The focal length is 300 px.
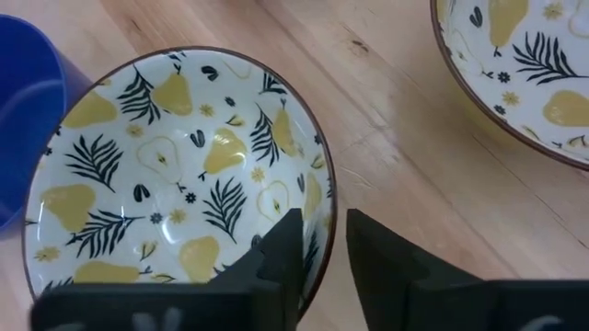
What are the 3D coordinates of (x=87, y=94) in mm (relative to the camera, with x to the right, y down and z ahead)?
(-81, -28, 115)

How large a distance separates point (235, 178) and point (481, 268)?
11.6 cm

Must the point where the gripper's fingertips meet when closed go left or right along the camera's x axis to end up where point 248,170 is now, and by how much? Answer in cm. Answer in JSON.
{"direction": "left", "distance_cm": 3.3}

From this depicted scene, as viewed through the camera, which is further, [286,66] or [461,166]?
[286,66]

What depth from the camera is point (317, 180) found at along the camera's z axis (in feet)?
0.331

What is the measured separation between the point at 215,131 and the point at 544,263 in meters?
0.152

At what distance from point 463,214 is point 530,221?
0.027 metres

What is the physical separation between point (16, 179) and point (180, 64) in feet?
0.480

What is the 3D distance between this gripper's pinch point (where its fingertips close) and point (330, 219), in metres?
0.017

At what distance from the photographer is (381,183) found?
0.462 feet

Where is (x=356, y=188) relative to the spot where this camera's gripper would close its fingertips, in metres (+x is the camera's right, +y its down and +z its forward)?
(0.018, -0.008, 0.033)

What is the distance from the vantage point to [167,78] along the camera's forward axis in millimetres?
119

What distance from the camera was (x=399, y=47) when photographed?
0.154 m

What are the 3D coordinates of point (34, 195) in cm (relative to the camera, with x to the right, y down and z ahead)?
(-10.0, 1.1, 11.3)

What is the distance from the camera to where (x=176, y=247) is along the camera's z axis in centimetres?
14.2

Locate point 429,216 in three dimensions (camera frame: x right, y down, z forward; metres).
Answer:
(0.060, 0.022, 0.134)

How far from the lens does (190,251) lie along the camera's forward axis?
14.1 centimetres

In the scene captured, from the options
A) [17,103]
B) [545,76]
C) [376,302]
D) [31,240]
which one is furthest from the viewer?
[17,103]

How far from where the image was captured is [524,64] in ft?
0.448

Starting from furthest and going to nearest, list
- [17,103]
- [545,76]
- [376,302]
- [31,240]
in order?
1. [17,103]
2. [545,76]
3. [31,240]
4. [376,302]

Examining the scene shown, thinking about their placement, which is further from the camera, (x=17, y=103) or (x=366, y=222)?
(x=17, y=103)

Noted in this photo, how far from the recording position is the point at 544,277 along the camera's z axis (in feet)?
0.399

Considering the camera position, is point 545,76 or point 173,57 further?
point 545,76

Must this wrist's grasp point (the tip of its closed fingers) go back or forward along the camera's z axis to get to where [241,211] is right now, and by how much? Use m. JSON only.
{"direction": "forward", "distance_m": 0.034}

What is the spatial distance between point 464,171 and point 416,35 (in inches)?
2.91

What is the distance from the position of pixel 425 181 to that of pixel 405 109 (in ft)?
0.119

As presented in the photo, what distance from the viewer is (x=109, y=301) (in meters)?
0.036
